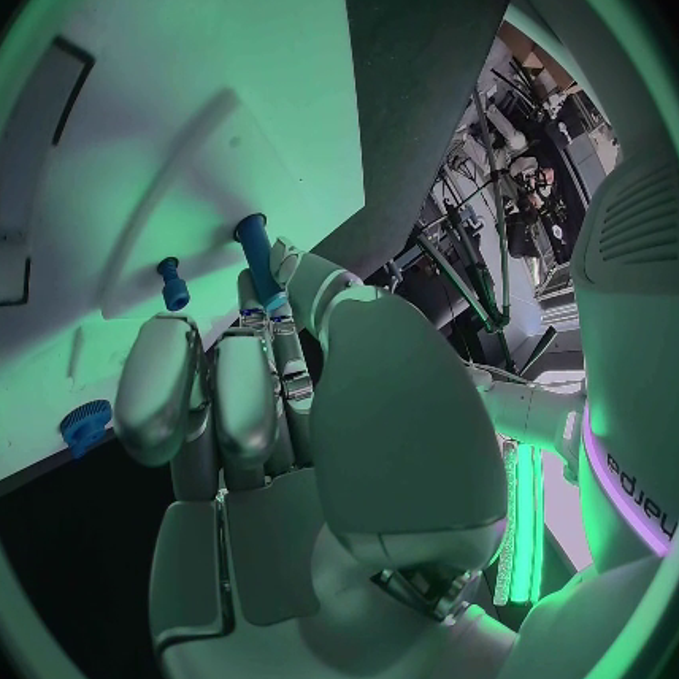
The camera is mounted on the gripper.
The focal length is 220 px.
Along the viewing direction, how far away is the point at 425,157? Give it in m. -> 0.193 m
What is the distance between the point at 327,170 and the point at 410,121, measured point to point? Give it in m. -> 0.077 m
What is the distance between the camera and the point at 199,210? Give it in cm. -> 7.8 cm
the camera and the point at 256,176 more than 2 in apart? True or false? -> true
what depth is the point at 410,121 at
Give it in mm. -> 128 mm
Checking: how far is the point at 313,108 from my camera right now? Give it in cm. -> 7.9 cm
